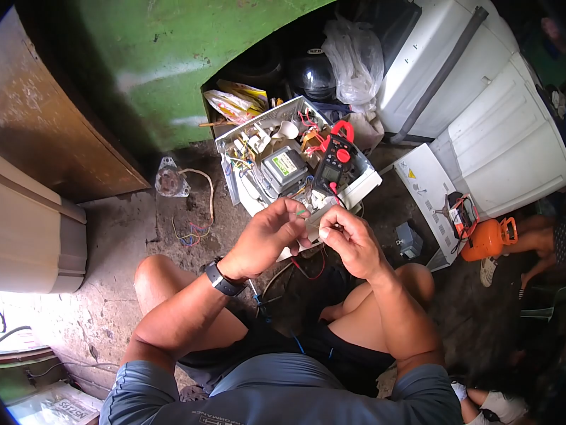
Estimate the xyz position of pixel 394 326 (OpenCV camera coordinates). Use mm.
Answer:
(198, 202, 311)

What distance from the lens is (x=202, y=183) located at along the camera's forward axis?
866mm

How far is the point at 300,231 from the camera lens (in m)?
0.315

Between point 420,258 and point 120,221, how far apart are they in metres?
1.426

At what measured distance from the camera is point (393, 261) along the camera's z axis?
88.8 cm

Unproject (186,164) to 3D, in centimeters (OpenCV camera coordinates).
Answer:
(-41.0, -20.4, 84.3)

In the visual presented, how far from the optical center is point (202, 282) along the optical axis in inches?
11.62

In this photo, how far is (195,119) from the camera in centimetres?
64.6

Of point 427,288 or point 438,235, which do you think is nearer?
point 427,288

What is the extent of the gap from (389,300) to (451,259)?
1.933 feet

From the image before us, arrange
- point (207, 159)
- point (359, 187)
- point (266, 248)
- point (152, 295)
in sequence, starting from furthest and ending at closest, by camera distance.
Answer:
1. point (207, 159)
2. point (359, 187)
3. point (152, 295)
4. point (266, 248)

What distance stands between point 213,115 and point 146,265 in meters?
0.573

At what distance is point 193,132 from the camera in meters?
0.706

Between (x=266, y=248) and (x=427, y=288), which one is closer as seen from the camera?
(x=266, y=248)

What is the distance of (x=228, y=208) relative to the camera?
85.4 cm

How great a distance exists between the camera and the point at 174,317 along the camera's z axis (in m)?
0.283

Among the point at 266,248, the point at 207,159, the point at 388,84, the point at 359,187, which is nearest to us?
the point at 266,248

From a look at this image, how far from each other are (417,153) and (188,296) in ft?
2.985

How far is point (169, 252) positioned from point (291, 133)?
2.127ft

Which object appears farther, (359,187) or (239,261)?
(359,187)

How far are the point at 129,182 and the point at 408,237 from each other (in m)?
1.201

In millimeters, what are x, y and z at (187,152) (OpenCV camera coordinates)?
(-401, -253, 832)

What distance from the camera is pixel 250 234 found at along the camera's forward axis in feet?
0.964
